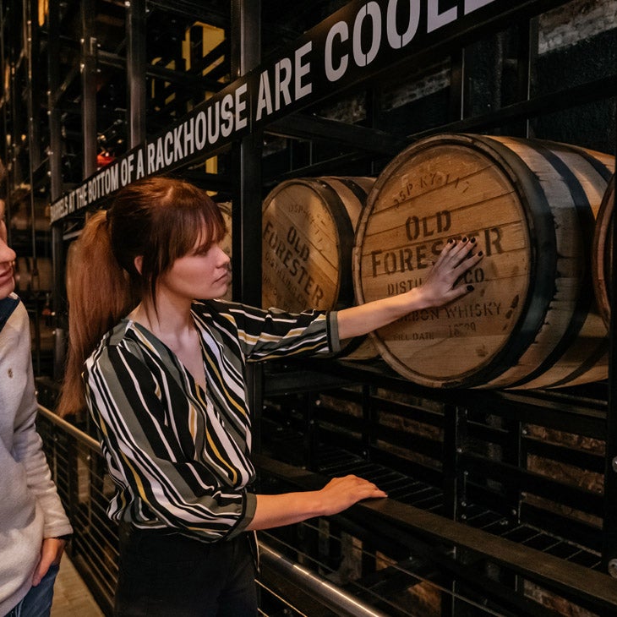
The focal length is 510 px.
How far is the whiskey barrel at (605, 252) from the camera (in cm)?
90.9
